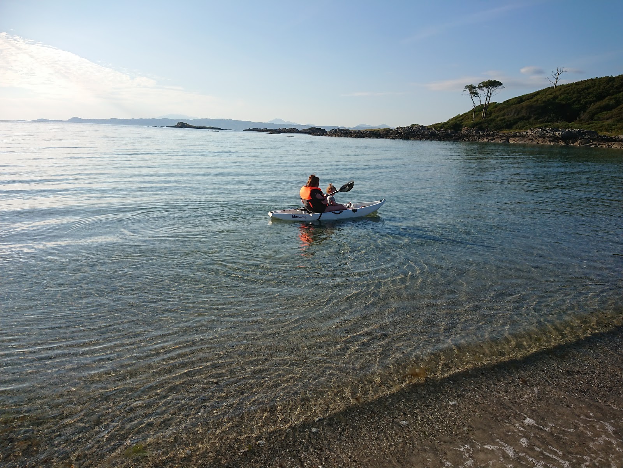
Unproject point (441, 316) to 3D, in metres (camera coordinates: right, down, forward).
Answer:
(3.15, 1.99, 8.89)

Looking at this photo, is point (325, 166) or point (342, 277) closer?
point (342, 277)

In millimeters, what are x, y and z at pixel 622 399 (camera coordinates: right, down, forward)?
(5053, 2692, 5965)

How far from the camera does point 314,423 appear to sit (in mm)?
5441

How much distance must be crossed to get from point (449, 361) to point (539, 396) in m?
1.52

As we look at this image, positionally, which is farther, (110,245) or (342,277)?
(110,245)

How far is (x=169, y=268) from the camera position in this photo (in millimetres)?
11852

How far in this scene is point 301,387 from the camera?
6273 mm

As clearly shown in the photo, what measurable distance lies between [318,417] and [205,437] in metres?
1.66

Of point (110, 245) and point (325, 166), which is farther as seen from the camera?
point (325, 166)

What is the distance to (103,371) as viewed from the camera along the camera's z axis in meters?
6.68

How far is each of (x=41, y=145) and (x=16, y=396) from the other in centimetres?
7162

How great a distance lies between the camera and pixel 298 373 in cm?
664

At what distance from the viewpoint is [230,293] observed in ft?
32.9

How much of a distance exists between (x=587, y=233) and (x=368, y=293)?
41.3ft

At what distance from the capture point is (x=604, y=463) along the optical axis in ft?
15.5

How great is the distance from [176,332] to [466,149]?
75.0 m

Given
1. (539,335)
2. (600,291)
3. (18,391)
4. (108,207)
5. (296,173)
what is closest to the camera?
(18,391)

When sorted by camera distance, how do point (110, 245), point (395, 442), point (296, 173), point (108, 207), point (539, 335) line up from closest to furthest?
point (395, 442), point (539, 335), point (110, 245), point (108, 207), point (296, 173)

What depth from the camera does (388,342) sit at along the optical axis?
25.2 ft

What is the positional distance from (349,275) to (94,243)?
1028 cm

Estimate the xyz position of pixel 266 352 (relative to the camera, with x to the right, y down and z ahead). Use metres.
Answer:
(-0.88, 2.35, 7.29)

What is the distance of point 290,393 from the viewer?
6.12 metres
